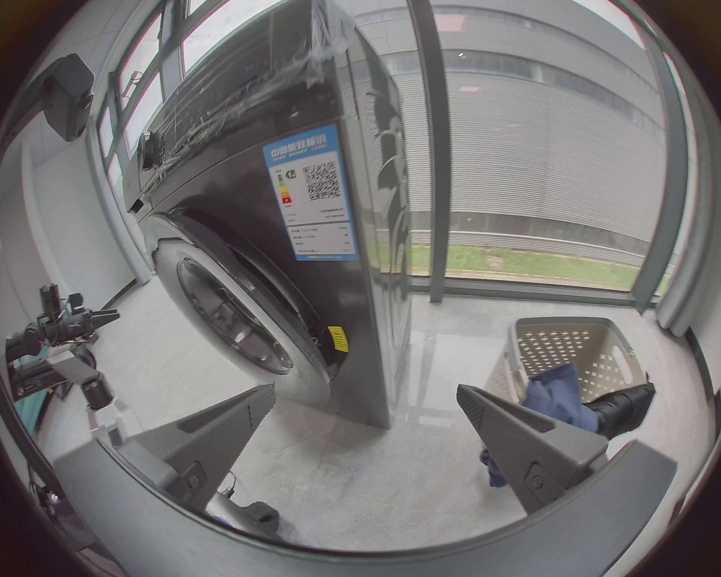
The actual distance between the spot at (245, 251) and the spot at (248, 176) is close to 7.7 cm.
The actual distance between the spot at (191, 369) and the spot at (456, 408) is close to 125.0 cm.
The actual distance between the spot at (235, 273) and the spot at (335, 411) is close to 54.4 cm.
The camera is separated from the spot at (248, 176) by 14.5 cm.
Comparing the spot at (335, 411) and the spot at (191, 369), the more distant object is the spot at (191, 369).
The spot at (456, 408) is more remote from the camera than the spot at (285, 235) by 36.7 cm.
